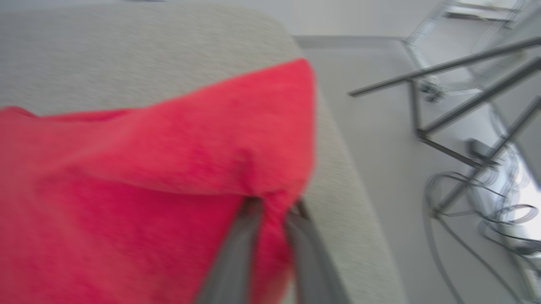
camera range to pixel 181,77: 22.5 centimetres
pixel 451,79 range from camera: 100.4 centimetres
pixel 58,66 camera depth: 19.8 centimetres
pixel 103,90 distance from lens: 19.6 centimetres
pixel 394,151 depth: 80.6 centimetres
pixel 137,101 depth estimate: 19.9 centimetres
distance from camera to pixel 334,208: 21.3 centimetres
